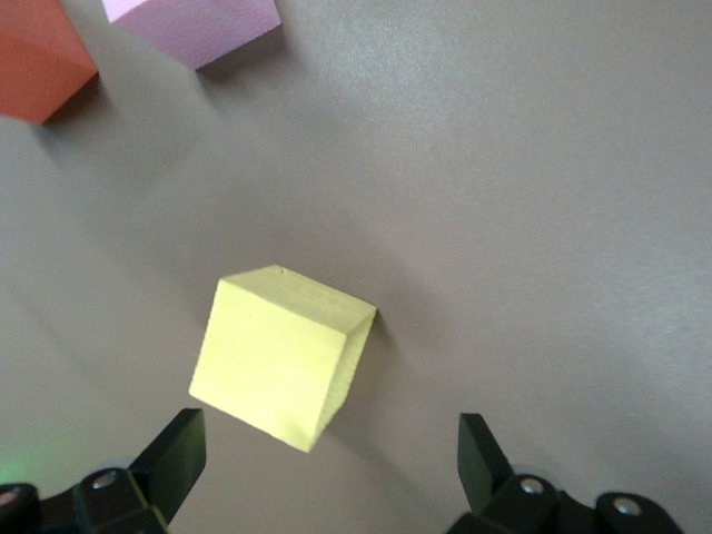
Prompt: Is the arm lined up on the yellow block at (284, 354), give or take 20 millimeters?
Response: no

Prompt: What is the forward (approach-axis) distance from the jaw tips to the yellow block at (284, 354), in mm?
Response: Approximately 24 millimeters.

